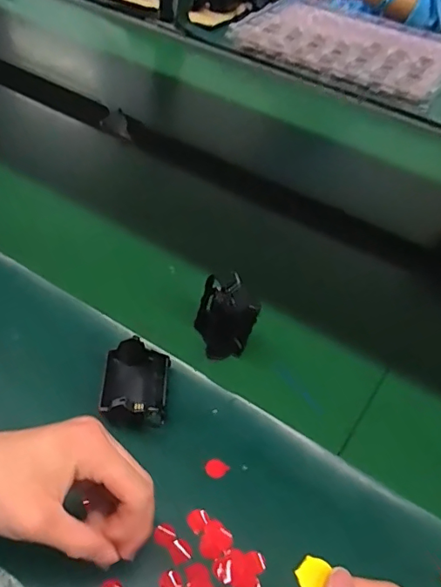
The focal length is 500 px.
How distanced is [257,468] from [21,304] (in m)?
0.27

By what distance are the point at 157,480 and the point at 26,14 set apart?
3.518ft

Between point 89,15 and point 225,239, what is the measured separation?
26.86 inches

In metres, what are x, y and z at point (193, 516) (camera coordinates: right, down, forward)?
(-0.021, 0.173, 0.362)

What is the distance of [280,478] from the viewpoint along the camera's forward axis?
15.79 inches

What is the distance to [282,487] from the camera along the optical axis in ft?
1.30

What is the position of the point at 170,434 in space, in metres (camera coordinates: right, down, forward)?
(-0.042, 0.118, 0.397)

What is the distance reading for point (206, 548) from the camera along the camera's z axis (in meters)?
0.34

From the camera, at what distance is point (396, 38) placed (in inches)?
44.67

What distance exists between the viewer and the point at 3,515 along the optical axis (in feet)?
0.81

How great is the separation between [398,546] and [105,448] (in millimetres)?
255

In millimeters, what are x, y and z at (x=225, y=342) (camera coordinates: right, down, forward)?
(2, 53, 493)

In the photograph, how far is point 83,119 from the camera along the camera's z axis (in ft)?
2.51

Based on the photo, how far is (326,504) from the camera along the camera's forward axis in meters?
0.39

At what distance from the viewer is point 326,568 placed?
253 millimetres

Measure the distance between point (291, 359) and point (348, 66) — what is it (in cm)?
65.5

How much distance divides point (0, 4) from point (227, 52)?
0.52m

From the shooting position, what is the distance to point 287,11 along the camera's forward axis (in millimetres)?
1141
